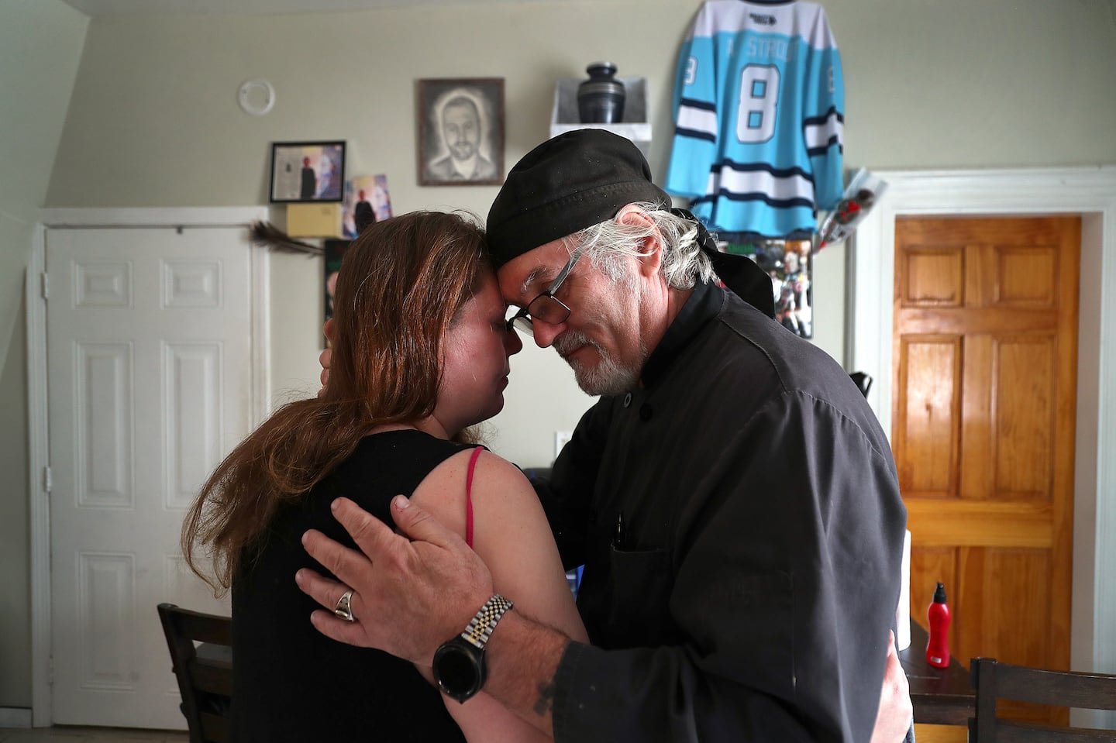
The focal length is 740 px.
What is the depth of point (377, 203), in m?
3.365
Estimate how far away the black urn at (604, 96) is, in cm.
299.6
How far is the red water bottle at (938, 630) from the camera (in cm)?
203.5
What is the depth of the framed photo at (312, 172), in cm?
336.1
